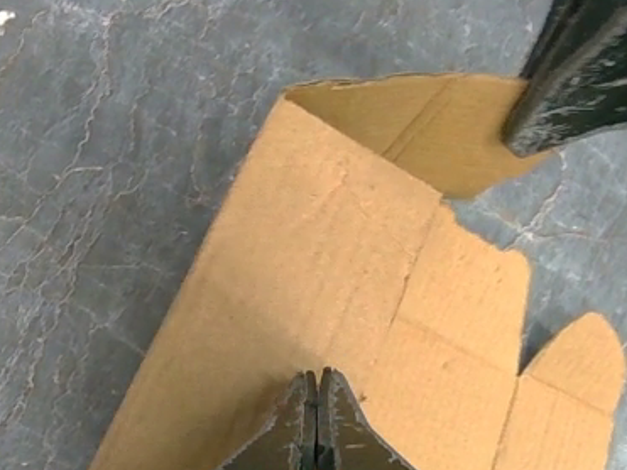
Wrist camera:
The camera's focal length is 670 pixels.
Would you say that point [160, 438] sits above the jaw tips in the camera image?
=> No
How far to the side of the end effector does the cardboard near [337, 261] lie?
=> Right by 0.5 cm
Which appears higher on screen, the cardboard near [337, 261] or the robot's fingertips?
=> The cardboard near [337, 261]
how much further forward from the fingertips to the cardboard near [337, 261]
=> 3.4 cm
